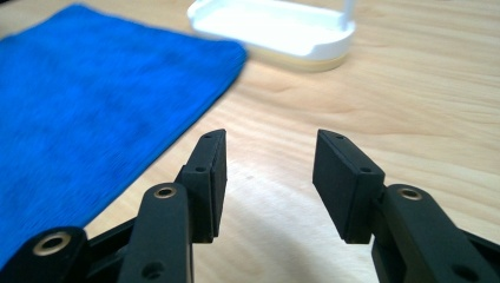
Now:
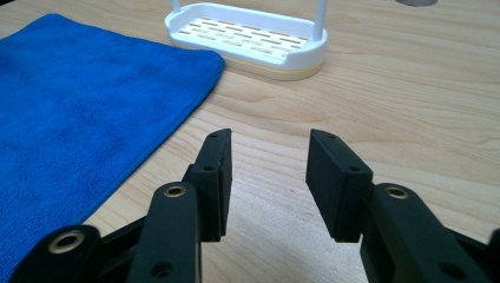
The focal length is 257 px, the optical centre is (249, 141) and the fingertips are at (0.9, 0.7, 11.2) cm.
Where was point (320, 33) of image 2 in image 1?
[345, 25]
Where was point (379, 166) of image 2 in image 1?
[406, 159]
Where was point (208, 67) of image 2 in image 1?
[231, 58]
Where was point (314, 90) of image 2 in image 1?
[338, 81]
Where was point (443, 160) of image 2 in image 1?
[475, 155]
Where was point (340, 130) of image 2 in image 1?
[365, 122]
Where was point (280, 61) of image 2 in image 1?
[304, 53]
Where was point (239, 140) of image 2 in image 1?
[262, 130]
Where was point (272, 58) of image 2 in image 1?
[296, 49]
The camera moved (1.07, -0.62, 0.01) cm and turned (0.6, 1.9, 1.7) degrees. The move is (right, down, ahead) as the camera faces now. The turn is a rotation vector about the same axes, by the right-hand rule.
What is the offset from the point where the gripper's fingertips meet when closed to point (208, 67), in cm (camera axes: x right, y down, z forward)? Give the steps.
Same point in image 1: (231, 58)
Lens distortion: small
Corrected for the turn = (231, 58) rotated by (-0.6, -1.9, -1.7) degrees = (220, 61)
Disparity in x = 220 − 208 = 12 px
Pixels from centre = 220 − 249 = -29 px
Depth = (focal length × move right − pixels from centre × move ahead) / disparity = (257 × 1.07 − (-29) × 0.01) / 12 = (274.99 − (-0.29)) / 12 = 275.28 / 12 = 22.9 cm
Right of the camera = (x − centre x) × depth / focal length = (208 − 249) × 22.9 / 257 = -3.7 cm
Down from the camera = (y − centre y) × depth / focal length = (67 − 141) × 22.9 / 257 = -6.6 cm
Offset = (right, down, depth) − fingertips = (-3.7, -6.6, 22.9) − (0.9, 0.7, 11.2) = (-4.6, -7.3, 11.7) cm
Between the fingers? no
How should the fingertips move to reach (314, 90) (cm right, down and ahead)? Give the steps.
Same point in image 1: (338, 81)
Lens distortion: small
Corrected for the turn = (338, 81) rotated by (-0.6, -1.9, -1.7) degrees = (327, 82)
Disparity in x = 327 − 314 = 13 px
Pixels from centre = 327 − 249 = 78 px
Depth = (focal length × move right − pixels from centre × move ahead) / disparity = (257 × 1.07 − 78 × 0.01) / 13 = (274.99 − 0.78) / 13 = 274.21 / 13 = 21.1 cm
Right of the camera = (x − centre x) × depth / focal length = (314 − 249) × 21.1 / 257 = 5.3 cm
Down from the camera = (y − centre y) × depth / focal length = (90 − 141) × 21.1 / 257 = -4.2 cm
Offset = (right, down, depth) − fingertips = (5.3, -4.2, 21.1) − (0.9, 0.7, 11.2) = (4.4, -4.9, 9.9) cm
Between the fingers? no
